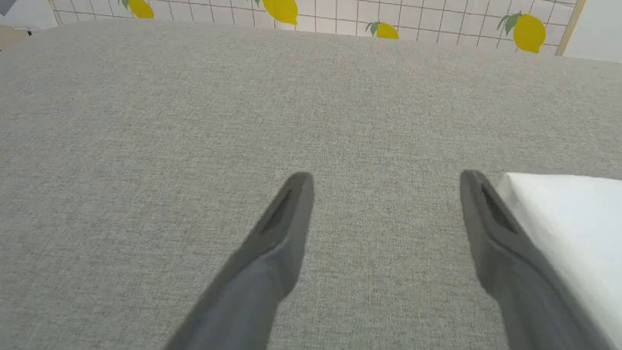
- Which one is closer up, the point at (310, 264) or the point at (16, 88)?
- The point at (310, 264)
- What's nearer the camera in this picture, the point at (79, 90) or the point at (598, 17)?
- The point at (79, 90)
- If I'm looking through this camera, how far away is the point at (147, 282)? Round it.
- ~19 cm
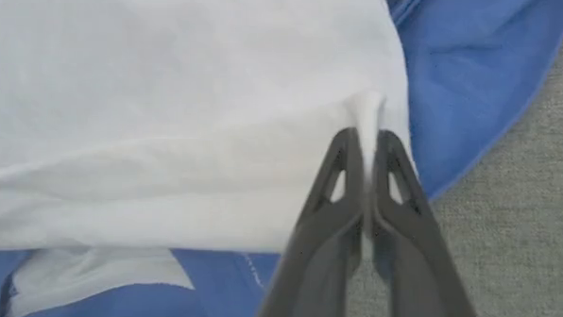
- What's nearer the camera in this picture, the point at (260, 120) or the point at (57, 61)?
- The point at (260, 120)
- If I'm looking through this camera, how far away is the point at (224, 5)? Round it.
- ~13 cm
